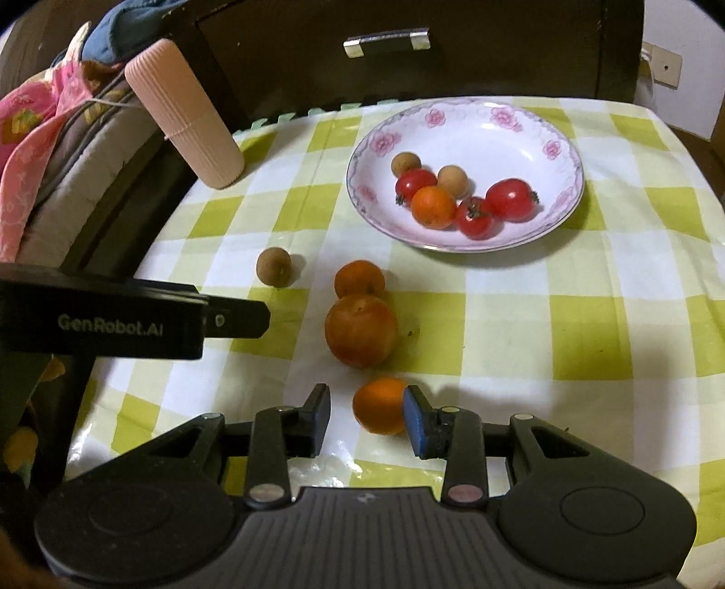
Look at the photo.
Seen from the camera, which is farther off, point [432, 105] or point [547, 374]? point [432, 105]
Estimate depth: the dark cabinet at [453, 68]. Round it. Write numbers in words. twenty-eight centimetres
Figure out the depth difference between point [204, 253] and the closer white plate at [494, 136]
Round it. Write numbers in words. four centimetres
